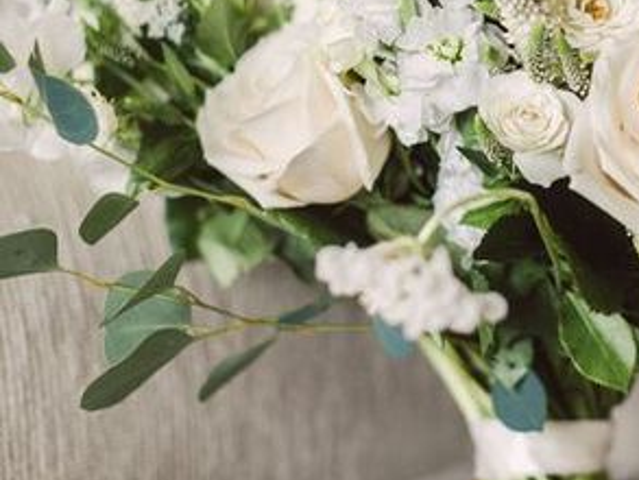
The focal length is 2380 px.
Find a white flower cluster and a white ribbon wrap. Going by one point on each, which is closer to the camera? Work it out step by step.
White flower cluster: pixel (406, 289), depth ~ 69.9 cm
White ribbon wrap: pixel (539, 448), depth ~ 86.3 cm
Depths: 69.9 < 86.3
Answer: white flower cluster
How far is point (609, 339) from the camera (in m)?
0.80
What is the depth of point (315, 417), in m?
1.00
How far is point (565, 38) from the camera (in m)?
0.78
